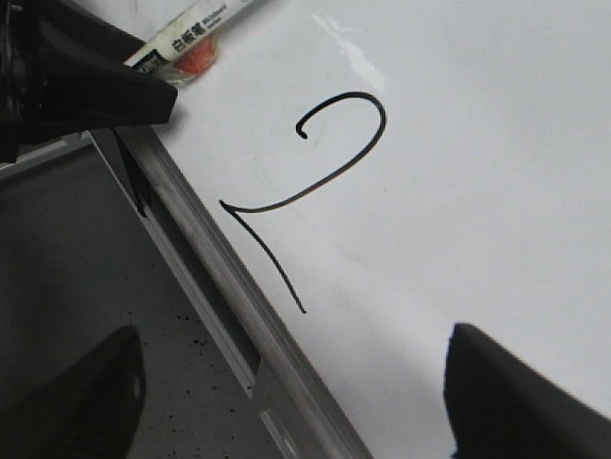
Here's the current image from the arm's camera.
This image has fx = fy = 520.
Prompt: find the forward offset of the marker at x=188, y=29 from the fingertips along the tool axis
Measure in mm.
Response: Around 191 millimeters to go.

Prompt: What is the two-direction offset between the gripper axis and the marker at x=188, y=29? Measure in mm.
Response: Move 57 millimeters to the left and 69 millimeters up.

